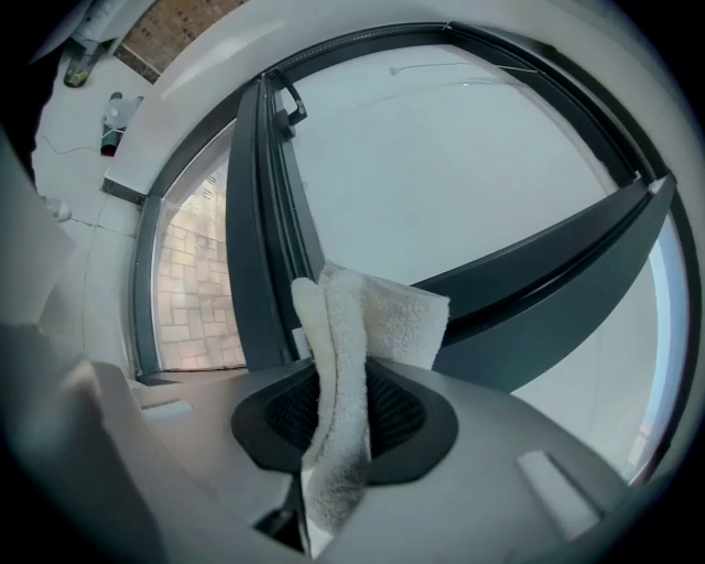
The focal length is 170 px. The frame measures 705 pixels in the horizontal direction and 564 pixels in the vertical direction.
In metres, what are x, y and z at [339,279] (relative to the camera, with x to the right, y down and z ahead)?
(-0.007, 0.000, 0.099)

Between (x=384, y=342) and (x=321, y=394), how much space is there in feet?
0.17

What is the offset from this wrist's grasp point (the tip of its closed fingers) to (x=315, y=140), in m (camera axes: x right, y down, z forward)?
(-0.064, -0.320, 0.156)

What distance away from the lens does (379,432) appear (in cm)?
8.1

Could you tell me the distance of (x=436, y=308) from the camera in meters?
0.10

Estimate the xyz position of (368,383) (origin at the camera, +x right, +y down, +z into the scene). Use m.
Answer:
(0.010, 0.065, 0.093)

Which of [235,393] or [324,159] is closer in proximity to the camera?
[235,393]

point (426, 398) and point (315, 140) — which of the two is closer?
point (426, 398)

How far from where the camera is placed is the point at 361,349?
0.308 ft

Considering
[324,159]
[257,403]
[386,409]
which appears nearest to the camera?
[257,403]

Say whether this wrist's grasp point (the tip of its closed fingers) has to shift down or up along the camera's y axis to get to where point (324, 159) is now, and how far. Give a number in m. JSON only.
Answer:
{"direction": "up", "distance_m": 0.259}

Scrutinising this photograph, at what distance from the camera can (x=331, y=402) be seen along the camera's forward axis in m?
0.09

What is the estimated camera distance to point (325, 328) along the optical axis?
9.4 centimetres

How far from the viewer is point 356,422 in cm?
8.6

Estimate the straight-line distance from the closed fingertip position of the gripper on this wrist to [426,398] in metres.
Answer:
0.06

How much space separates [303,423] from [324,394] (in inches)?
0.83

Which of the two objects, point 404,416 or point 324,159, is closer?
point 404,416

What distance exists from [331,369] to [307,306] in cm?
4.0

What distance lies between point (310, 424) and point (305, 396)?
26 mm

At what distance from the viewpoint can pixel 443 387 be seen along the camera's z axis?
60mm

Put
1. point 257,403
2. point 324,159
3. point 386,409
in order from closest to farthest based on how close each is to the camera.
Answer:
1. point 257,403
2. point 386,409
3. point 324,159

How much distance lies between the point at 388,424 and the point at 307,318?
77mm

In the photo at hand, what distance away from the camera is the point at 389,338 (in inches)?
3.77

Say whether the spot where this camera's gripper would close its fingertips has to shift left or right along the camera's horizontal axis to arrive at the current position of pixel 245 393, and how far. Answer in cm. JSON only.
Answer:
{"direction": "left", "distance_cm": 3.7}

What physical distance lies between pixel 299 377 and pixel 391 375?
0.05 meters

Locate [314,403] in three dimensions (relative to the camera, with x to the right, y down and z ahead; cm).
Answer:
(-2.3, 7.7, 8.7)

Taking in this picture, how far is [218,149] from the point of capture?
1.552 feet
